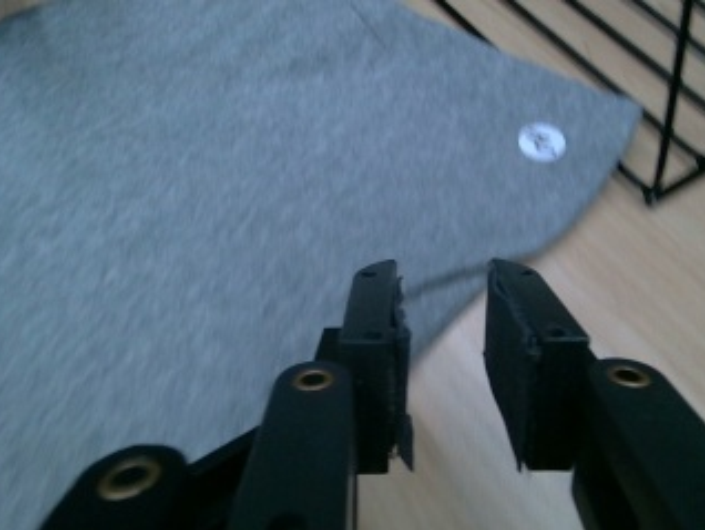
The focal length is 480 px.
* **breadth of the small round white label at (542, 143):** 1.8 centimeters
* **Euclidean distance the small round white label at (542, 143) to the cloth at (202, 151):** 13.2 centimeters
